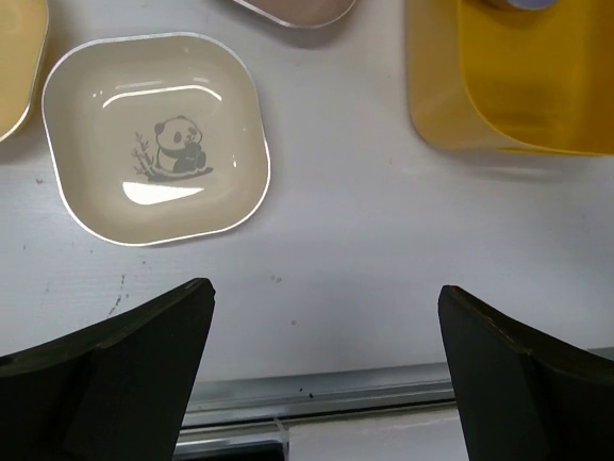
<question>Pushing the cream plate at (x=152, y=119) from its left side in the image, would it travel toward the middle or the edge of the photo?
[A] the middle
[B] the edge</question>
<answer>A</answer>
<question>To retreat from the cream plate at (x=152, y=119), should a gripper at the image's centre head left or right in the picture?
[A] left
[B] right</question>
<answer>B</answer>
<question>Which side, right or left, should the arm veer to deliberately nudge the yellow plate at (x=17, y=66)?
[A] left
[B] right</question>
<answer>A</answer>
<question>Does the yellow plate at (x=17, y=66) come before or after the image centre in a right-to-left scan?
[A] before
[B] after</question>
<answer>B</answer>
